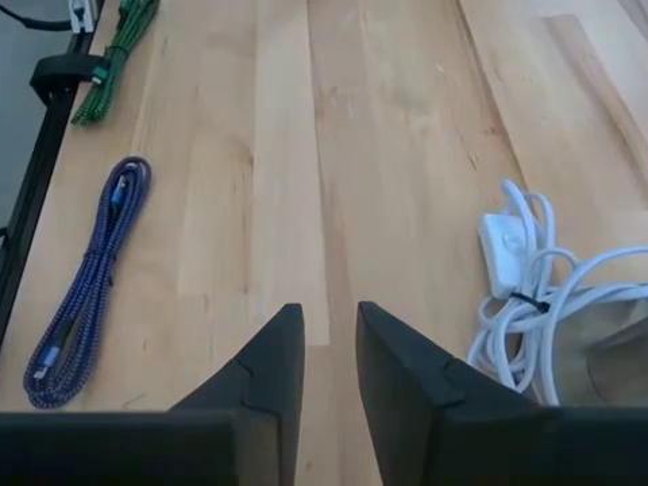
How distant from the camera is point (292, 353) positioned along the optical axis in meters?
0.078

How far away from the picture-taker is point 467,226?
288 mm

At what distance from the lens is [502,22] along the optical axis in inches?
15.41

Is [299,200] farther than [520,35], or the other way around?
[520,35]

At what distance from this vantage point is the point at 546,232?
0.244 metres

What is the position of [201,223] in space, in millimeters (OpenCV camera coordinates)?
(-82, -13, 287)

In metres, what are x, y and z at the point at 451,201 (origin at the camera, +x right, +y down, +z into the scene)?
(0.084, -0.027, 0.298)

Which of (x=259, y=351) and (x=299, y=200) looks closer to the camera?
(x=259, y=351)

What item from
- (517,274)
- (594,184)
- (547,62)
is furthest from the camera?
(547,62)

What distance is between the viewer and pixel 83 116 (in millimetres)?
323

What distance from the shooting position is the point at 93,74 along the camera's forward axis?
33.9 centimetres

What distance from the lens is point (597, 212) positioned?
0.295 m

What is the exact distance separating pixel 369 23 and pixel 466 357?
297 mm

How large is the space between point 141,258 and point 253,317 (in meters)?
0.085

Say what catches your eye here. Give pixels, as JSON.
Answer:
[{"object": "white cord", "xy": [521, 304]}]

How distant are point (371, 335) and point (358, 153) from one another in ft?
0.785

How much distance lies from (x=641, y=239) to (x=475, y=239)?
0.102 m

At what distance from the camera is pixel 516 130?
32.9 cm
